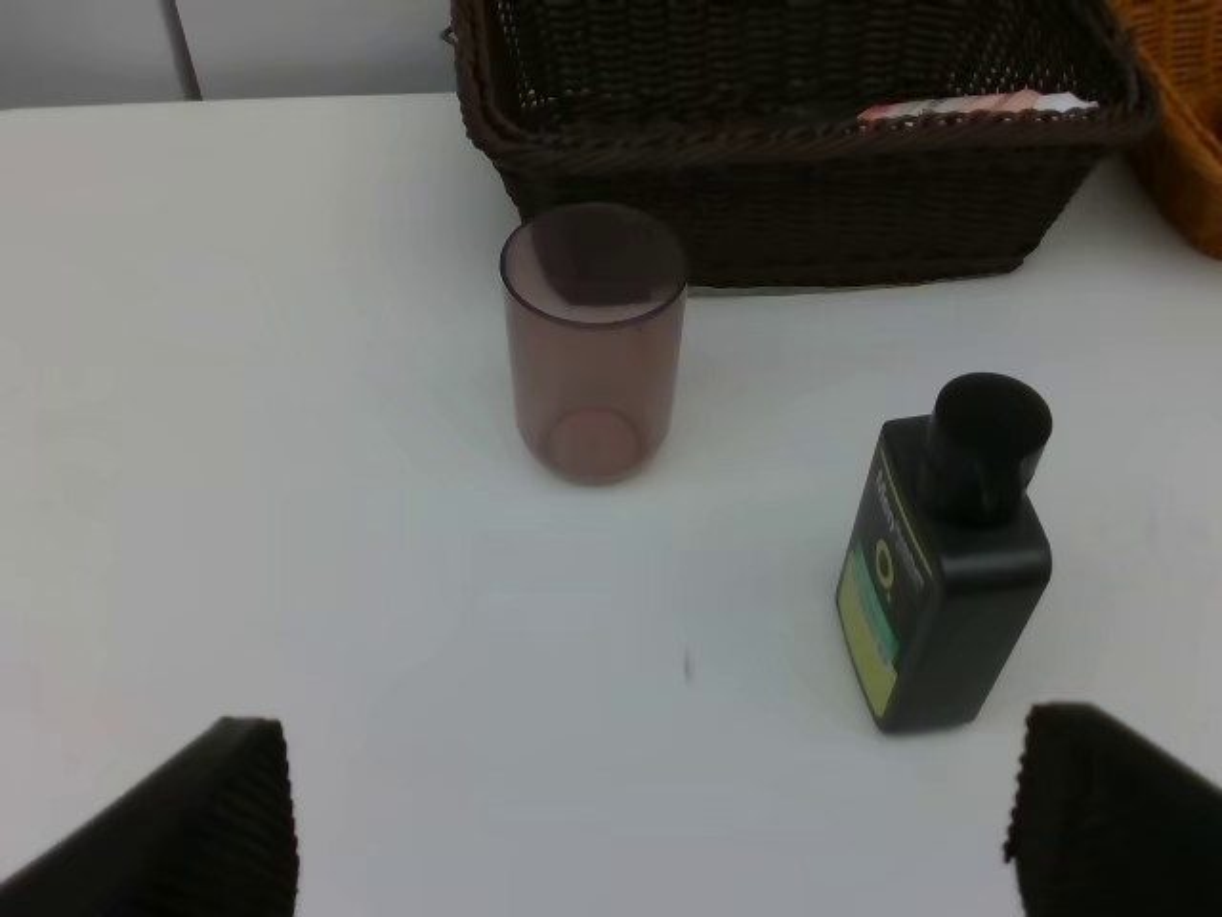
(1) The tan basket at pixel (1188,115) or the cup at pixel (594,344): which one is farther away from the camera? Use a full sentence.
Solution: As for the tan basket at pixel (1188,115) and the cup at pixel (594,344), the farther away is the tan basket.
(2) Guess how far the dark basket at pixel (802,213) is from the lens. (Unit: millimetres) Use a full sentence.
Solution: Measured from the camera, the dark basket at pixel (802,213) is 502 millimetres away.
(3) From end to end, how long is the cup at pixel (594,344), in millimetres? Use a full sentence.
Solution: At its longest, the cup at pixel (594,344) measures roughly 109 millimetres.
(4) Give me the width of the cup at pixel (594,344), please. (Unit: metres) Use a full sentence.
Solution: From the image, the width of the cup at pixel (594,344) is estimated at 0.063 metres.
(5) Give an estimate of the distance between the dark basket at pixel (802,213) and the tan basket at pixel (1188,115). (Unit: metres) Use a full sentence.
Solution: The estimated distance from the tan basket at pixel (1188,115) to the dark basket at pixel (802,213) is 0.206 metres.
